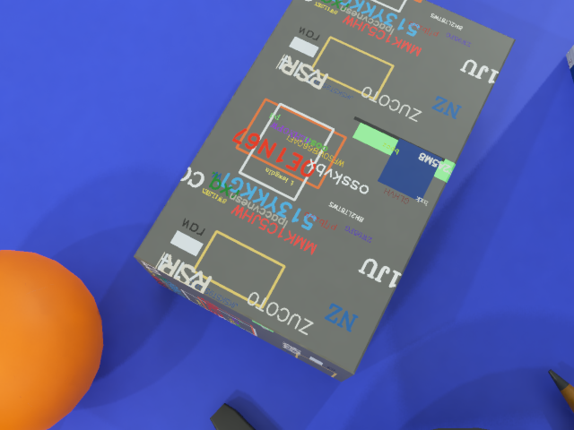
From where the picture was taken, the box located at (326, 173) is about 276mm away.
Measured in 3D, the distance from the box located at (326, 173) to the surface at (194, 264) is 69mm.
Depth comparison of the surface at (445, 219) and the surface at (400, 229): the farther is the surface at (445, 219).
